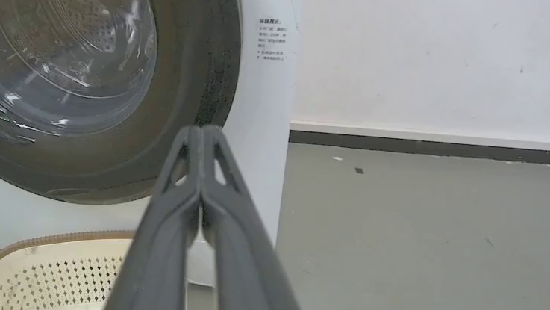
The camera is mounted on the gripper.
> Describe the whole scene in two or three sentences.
A white front-loading machine with a dark-rimmed round glass door fills the upper left, with some small printed text on its front. A gray gripper reaches up from the bottom of the view, and part of a cream basket with small holes shows in the lower left corner. On the right is a plain gray floor with a couple of small specks, meeting a white wall with a dark strip along its base.
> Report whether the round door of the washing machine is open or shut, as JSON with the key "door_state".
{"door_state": "shut"}
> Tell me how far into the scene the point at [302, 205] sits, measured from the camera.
It's 0.884 m away.
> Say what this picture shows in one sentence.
A gray gripper is in front of a white front-loading washing machine, with a cream perforated basket at the lower left and a gray floor to the right.
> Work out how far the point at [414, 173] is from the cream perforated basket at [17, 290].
roughly 0.912 m
